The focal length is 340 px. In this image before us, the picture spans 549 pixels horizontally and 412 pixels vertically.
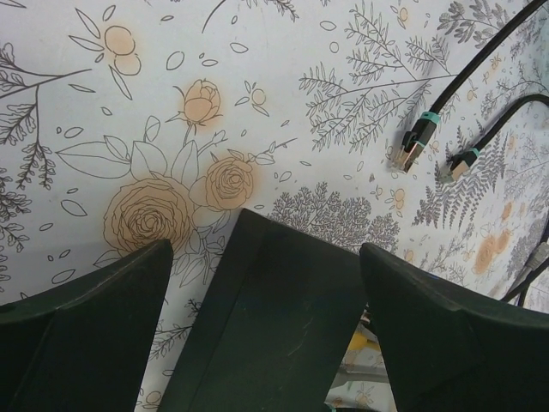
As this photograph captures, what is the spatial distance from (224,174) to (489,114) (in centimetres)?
26.4

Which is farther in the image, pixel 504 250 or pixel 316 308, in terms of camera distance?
pixel 504 250

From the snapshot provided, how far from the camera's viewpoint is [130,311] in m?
0.11

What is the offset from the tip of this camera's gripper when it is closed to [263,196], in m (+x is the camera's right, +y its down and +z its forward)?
(-0.001, -0.024, 0.028)

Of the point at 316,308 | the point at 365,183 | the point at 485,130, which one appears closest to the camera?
the point at 316,308

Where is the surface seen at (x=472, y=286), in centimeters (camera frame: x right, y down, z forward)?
(22.5, 8.5, 36.7)

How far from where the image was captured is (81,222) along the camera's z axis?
13.1cm

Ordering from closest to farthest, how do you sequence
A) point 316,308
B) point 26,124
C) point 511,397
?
point 511,397
point 26,124
point 316,308

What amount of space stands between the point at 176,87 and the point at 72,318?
99 mm

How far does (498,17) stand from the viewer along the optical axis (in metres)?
0.27

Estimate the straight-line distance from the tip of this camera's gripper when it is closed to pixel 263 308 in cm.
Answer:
3.1

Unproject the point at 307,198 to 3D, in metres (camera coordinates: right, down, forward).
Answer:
(0.023, -0.006, 0.195)

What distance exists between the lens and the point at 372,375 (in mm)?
284

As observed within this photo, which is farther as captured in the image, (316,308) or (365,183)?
(365,183)

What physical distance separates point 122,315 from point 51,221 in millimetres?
53

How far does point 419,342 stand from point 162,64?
0.435ft

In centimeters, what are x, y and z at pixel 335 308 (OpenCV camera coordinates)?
(3.9, 5.7, 19.3)

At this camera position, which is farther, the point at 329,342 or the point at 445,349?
the point at 329,342

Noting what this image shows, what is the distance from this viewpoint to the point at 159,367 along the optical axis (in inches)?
6.57

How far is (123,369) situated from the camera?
0.333 ft

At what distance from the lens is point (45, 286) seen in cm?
12.9

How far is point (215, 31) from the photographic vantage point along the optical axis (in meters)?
0.14

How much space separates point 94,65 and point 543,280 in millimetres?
661

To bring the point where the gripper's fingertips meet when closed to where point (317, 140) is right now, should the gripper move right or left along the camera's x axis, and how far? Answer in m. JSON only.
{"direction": "right", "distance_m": 0.029}

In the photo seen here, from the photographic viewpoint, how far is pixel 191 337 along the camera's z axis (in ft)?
0.56

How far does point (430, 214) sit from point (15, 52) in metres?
0.28

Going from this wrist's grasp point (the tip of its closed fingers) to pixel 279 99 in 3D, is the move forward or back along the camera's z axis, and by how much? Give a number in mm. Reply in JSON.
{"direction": "forward", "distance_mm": 19}
